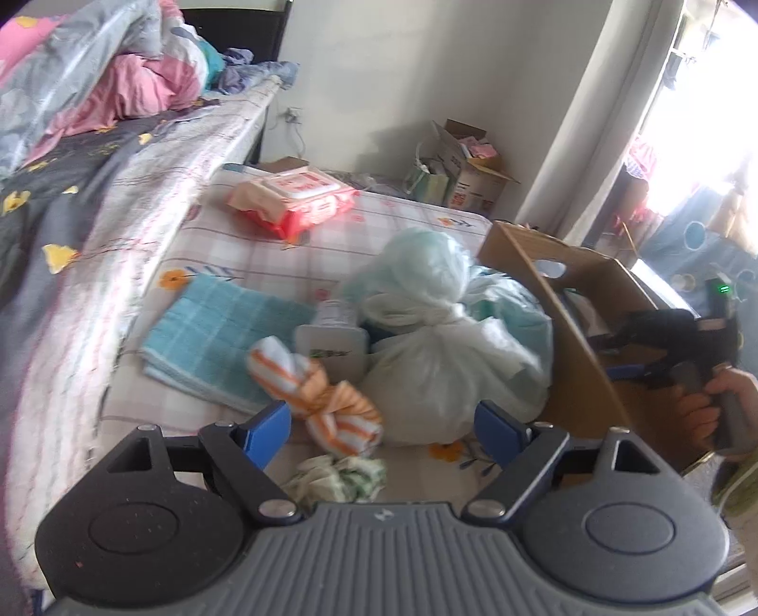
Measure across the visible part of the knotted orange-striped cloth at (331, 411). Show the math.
Physical size ≈ 12.7 cm
Edges: (255, 345), (373, 448)
Apparent size = √((373 − 255)² + (448 − 345)²) = 157 px
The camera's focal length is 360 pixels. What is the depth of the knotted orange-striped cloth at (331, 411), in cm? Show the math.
Depth = focal length × physical size / apparent size = 360 × 12.7 / 157 = 29.1 cm
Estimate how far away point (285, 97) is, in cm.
155.8
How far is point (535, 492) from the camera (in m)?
0.068
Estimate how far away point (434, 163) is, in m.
1.831
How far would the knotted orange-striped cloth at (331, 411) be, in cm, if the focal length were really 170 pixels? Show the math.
Depth = focal length × physical size / apparent size = 170 × 12.7 / 157 = 13.8 cm
